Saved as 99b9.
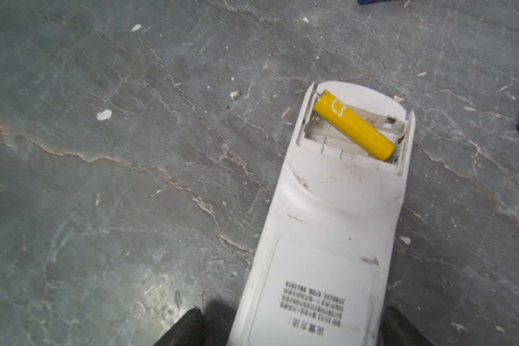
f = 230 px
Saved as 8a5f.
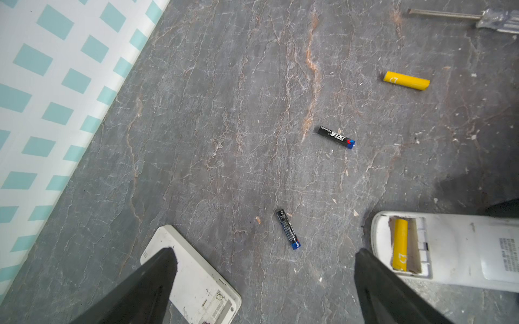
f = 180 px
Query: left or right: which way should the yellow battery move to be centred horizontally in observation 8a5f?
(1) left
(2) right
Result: 1
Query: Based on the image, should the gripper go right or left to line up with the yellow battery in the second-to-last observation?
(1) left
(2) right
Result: 2
